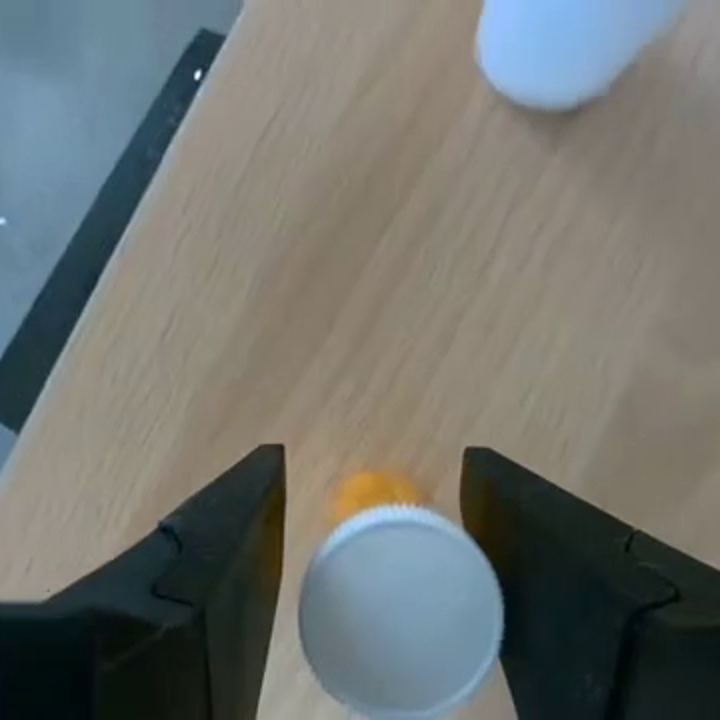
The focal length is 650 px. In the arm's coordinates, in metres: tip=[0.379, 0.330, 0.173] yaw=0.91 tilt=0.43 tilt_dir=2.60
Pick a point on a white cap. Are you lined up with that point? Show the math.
White cap: at (397, 599)
Where the gripper would land: (385, 478)
Offset right in the picture ≈ 0.000 m
Offset up in the picture ≈ -0.011 m
Picture right, in the arm's axes = (cos(yaw), sin(yaw)) = (cos(0.91), sin(0.91)) = (0.614, 0.790)
Picture up, in the arm's axes = (-sin(yaw), cos(yaw)) = (-0.790, 0.614)
Move = offset right × picture right + offset up × picture up = 0.000 × (0.614, 0.790) + (-0.011) × (-0.790, 0.614) = (0.009, -0.007) m
Target = tip + move = (0.379, 0.330) + (0.009, -0.007) = (0.388, 0.323) m
Length of the move = √(0.009² + (-0.007)²) = 0.011 m
Lined up (within 0.02 m)? 0.011 < 0.02, so yes
